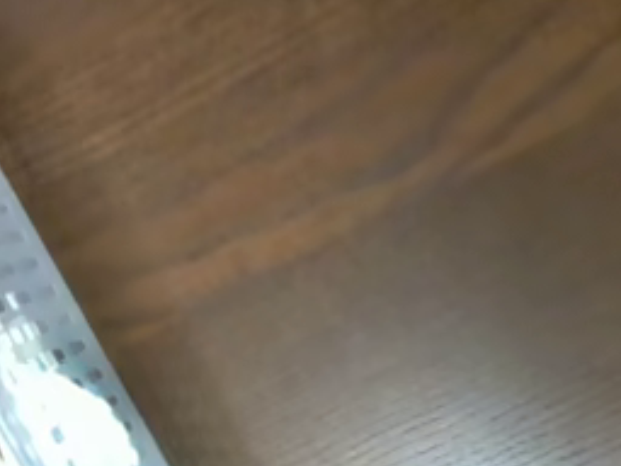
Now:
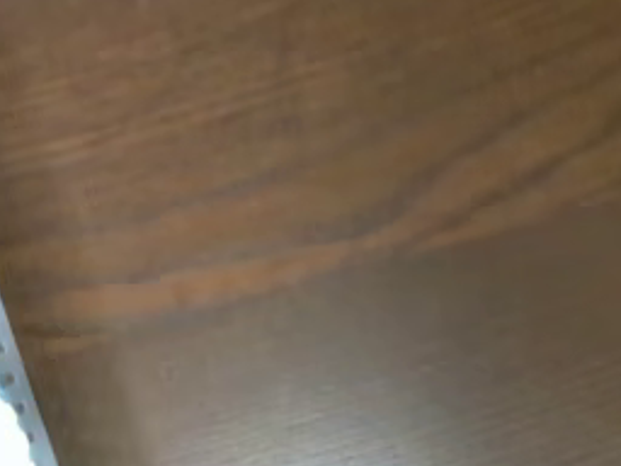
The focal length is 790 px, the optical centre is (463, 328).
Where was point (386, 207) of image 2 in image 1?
[424, 137]
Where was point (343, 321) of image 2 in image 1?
[402, 261]
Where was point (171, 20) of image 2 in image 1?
out of view
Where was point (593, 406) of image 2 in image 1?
out of view
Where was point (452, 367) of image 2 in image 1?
[520, 289]
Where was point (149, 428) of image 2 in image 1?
[236, 399]
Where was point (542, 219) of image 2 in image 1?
[586, 118]
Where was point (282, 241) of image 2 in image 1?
[327, 192]
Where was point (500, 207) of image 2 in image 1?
[541, 114]
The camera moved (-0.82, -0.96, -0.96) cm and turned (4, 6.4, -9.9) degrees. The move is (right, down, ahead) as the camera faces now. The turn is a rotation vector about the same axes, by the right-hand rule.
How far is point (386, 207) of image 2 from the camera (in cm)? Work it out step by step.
Match in image 1: (424, 137)
Lens distortion: small
With the camera's turn undone = (424, 137) rotated by (-4, -6.4, 9.9) degrees = (365, 181)
Shift in y = 181 − 207 = -26 px
Pixels from centre = 181 − 328 = -147 px
Depth = (focal length × move down − pixels from centre × move ahead) / shift = (790 × (-0.96) − (-147) × (-0.96)) / (-26) = (-758.4 − 141.12) / (-26) = -899.52 / (-26) = 34.6 cm
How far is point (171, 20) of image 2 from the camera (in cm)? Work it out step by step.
Match in image 1: out of view, so can't triangulate
Depth ≈ 33.4 cm
